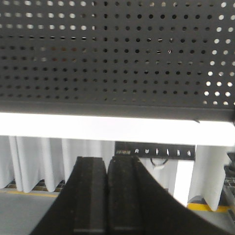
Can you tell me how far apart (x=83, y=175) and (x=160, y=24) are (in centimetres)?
29.8

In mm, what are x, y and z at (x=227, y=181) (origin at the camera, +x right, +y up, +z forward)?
(593, -348, 1367)

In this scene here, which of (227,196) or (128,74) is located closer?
(128,74)

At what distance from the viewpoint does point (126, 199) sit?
0.081m

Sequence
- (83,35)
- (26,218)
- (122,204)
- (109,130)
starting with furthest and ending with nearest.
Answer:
(26,218) > (109,130) > (83,35) > (122,204)

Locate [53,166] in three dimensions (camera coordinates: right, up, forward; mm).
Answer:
(-354, -273, 1344)

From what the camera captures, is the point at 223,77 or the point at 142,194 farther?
the point at 223,77

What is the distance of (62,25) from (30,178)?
1.200 metres

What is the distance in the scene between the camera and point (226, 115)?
15.70 inches

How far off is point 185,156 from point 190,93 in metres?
0.099

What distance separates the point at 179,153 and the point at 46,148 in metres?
1.001

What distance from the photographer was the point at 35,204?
1.337 metres

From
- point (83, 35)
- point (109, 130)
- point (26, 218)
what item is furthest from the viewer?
point (26, 218)

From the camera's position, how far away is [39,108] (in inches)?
16.08

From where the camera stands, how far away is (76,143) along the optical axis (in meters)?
1.279

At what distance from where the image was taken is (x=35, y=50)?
14.42 inches

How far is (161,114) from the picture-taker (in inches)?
15.88

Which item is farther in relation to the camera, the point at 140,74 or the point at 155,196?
the point at 140,74

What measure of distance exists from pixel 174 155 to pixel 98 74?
0.176 meters

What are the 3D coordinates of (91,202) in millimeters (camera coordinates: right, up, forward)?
(-8, -27, 79)

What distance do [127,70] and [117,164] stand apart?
29.0cm

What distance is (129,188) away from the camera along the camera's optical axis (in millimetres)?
88

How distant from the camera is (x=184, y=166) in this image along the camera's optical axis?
0.715 meters
